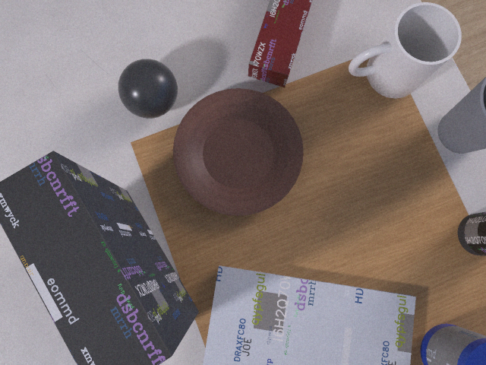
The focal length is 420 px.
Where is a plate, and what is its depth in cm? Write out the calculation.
Position in the image: (238, 151)
Edges: (173, 152), (303, 152)
Size in pixels = 303 - 173 = 130 px
True size ≈ 15.0 cm
Depth = focal length · true size / size in pixels = 420 · 15.0 / 130 = 48.5 cm
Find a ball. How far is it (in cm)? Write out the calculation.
Position in the image: (147, 88)
Edges: (147, 58), (147, 118)
Size in pixels = 118 - 58 = 60 px
True size ≈ 6.4 cm
Depth = focal length · true size / size in pixels = 420 · 6.4 / 60 = 44.8 cm
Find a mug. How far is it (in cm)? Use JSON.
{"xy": [420, 39], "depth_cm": 49.0}
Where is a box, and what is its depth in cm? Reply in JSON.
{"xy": [95, 264], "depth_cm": 28.0}
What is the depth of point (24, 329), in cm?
46.6
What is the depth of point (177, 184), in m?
0.494
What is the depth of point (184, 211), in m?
0.489
